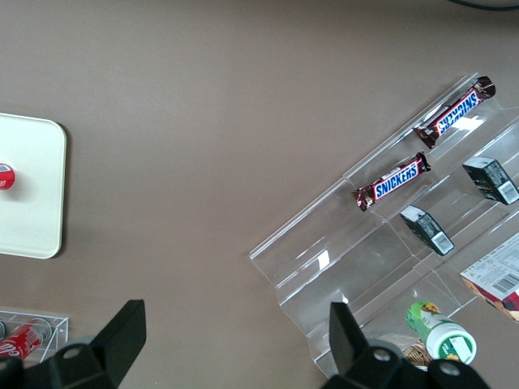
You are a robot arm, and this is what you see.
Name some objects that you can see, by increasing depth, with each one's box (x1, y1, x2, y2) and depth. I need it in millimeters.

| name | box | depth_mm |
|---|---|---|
| small black box | [400, 206, 454, 256] | 461 |
| snickers chocolate bar | [353, 152, 431, 211] | 527 |
| clear plastic bin | [250, 74, 519, 377] | 614 |

